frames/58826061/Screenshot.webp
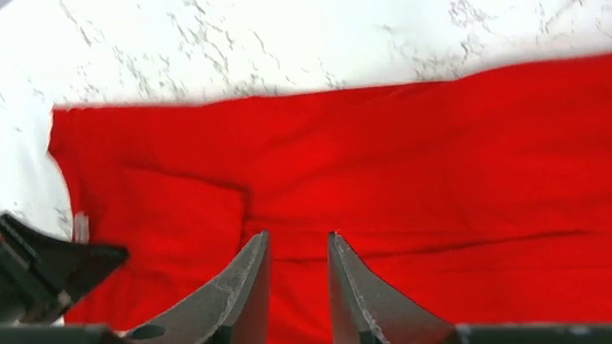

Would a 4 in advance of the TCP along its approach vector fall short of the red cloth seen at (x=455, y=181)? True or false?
true

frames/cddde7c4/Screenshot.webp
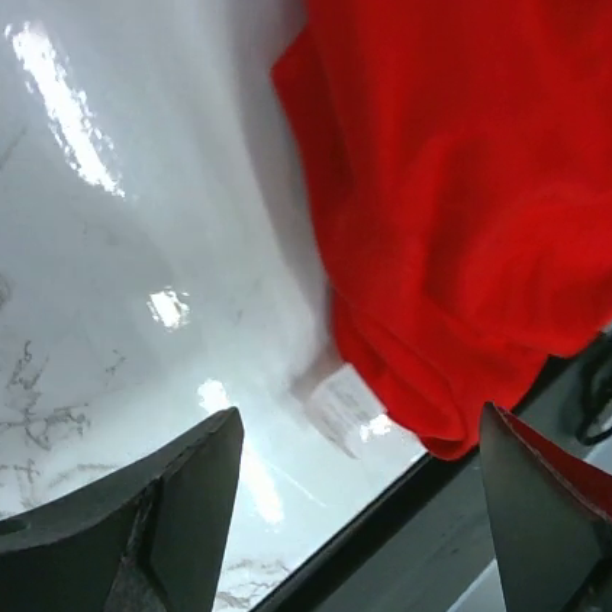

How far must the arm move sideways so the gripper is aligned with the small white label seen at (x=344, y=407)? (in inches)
0.2 to the left

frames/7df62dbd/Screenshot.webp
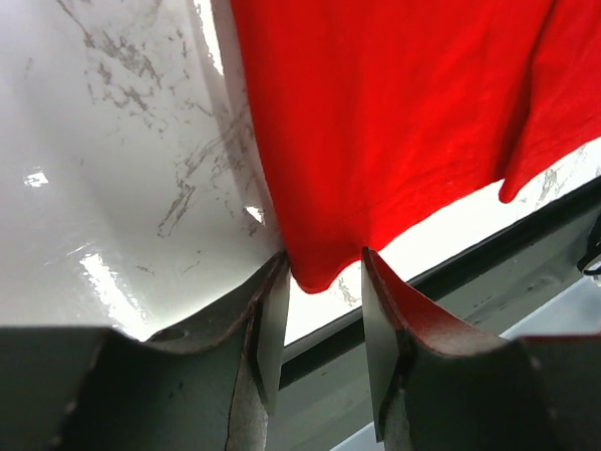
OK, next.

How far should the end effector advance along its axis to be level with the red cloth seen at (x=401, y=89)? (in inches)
1.3

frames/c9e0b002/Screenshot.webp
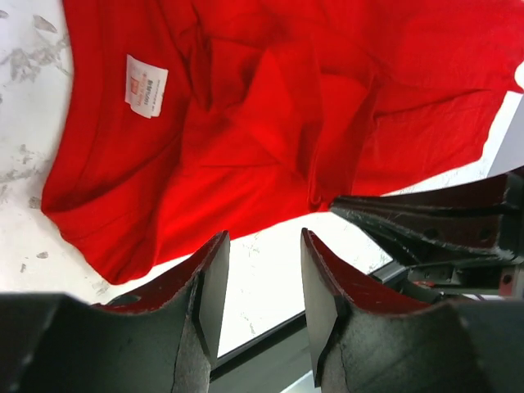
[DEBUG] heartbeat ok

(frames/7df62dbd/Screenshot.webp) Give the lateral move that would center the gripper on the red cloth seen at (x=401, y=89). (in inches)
1.0 to the right

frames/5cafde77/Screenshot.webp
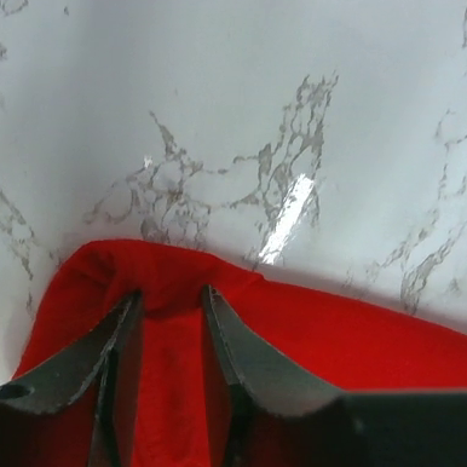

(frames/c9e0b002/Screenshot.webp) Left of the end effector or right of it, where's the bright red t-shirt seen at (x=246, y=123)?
left

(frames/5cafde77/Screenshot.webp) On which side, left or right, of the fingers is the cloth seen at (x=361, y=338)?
right

